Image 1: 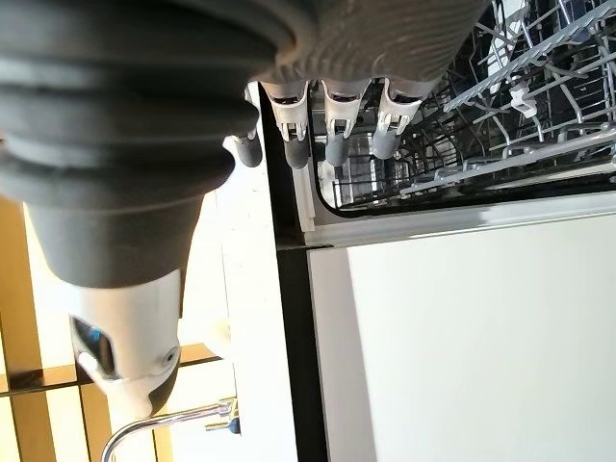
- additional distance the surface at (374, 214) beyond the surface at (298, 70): 234 mm
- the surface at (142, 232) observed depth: 63 mm
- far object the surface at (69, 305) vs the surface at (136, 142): The surface at (69, 305)
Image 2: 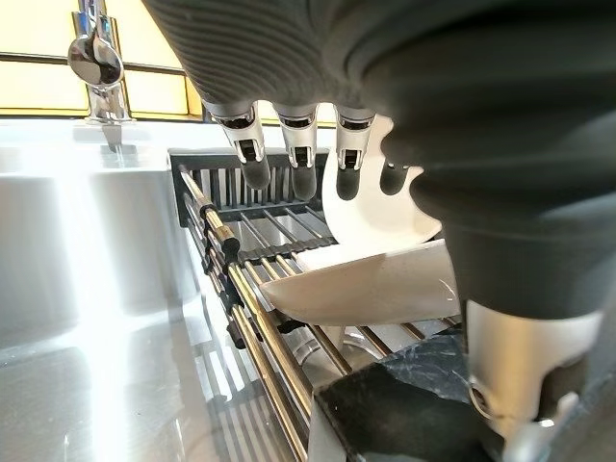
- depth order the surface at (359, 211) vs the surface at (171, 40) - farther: The surface at (359, 211)
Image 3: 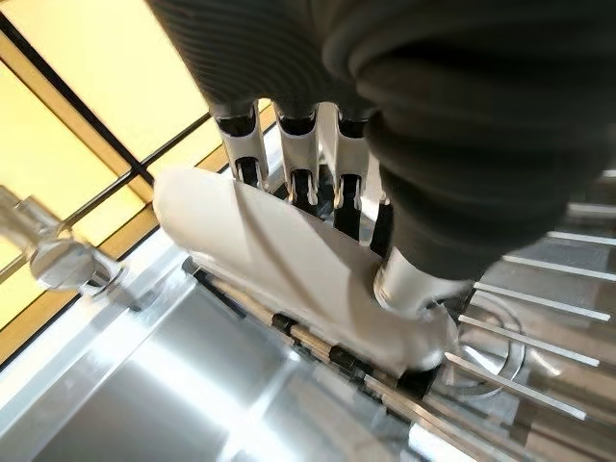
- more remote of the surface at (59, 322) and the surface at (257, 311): The surface at (59, 322)
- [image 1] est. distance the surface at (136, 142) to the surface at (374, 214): 278 mm
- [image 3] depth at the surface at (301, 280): 109 mm
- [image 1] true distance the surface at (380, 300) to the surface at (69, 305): 207 mm
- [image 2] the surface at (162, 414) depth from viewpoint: 305 mm
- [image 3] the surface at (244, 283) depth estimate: 121 mm
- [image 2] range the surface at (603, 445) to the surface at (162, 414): 344 mm
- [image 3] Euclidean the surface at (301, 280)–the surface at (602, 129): 85 mm
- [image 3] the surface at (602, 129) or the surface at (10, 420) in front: The surface at (602, 129)
